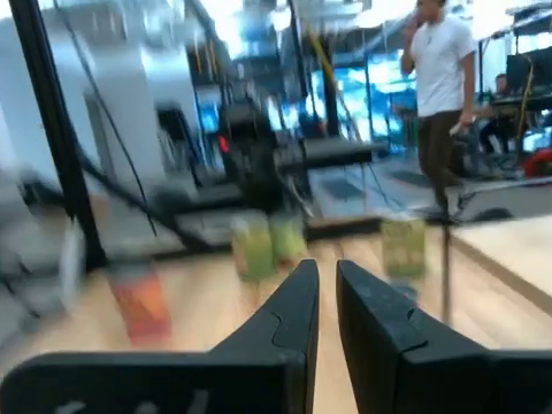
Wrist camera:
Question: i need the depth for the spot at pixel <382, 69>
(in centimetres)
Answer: 454.6

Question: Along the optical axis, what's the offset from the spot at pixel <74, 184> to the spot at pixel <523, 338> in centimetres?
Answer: -33.5

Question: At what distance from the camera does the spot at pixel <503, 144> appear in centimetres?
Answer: 488.8

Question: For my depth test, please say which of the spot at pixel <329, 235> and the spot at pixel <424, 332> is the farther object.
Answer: spot at pixel <329, 235>

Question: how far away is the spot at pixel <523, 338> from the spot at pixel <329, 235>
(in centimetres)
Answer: 43.3

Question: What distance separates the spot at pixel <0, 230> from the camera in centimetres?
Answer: 79.6

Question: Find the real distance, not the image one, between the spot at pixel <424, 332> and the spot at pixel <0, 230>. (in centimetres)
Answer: 94.2

